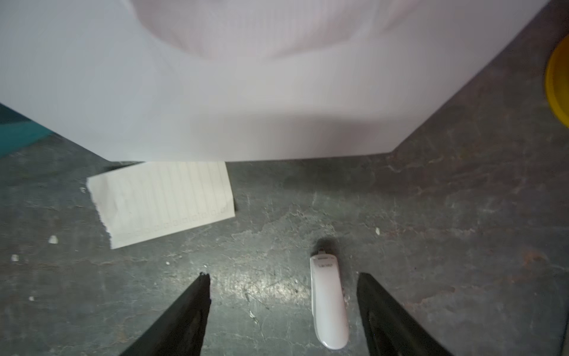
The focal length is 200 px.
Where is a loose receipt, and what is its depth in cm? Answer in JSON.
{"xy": [163, 203], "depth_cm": 19.8}
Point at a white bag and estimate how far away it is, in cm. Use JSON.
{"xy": [246, 92], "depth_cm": 10.0}
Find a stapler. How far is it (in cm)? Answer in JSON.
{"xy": [328, 302], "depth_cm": 15.6}
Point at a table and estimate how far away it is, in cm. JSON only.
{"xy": [461, 215], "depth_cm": 17.8}
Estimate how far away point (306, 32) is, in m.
0.07
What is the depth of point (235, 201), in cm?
19.3
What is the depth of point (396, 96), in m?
0.10
